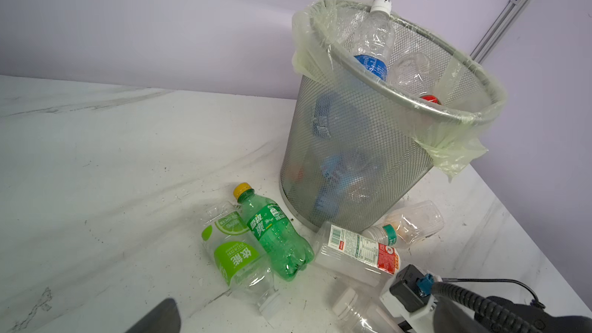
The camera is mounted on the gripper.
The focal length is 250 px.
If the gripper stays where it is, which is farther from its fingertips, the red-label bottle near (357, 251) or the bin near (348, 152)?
red-label bottle
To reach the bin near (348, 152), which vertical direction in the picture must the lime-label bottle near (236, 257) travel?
up
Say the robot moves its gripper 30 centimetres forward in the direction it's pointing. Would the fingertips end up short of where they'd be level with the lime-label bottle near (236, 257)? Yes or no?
no
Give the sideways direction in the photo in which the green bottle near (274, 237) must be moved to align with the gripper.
right
